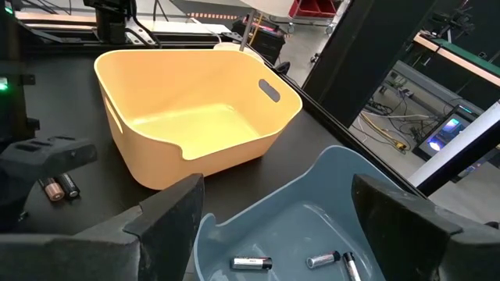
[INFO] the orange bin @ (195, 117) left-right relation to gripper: left
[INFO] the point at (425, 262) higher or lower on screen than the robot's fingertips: lower
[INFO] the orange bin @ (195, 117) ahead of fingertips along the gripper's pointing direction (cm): 38.9
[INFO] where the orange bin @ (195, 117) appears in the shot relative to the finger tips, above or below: above
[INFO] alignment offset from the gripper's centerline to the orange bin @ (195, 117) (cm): left by 12.3, down by 7.5
